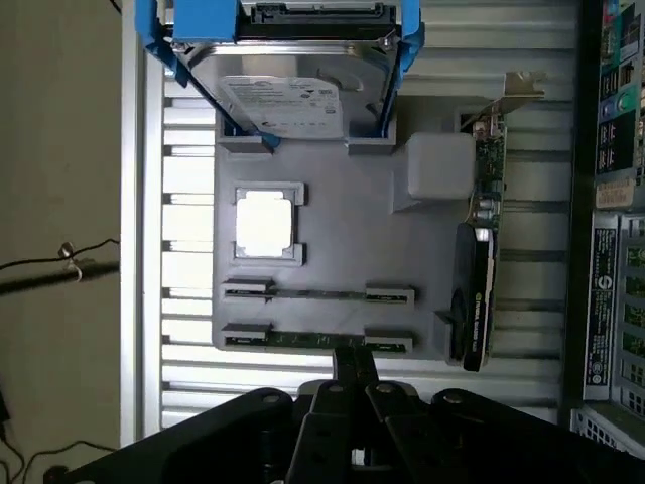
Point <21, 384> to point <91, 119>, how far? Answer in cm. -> Estimated: 86.8 cm.
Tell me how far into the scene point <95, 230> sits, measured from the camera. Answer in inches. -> The camera is 46.8 in from point <95, 230>.
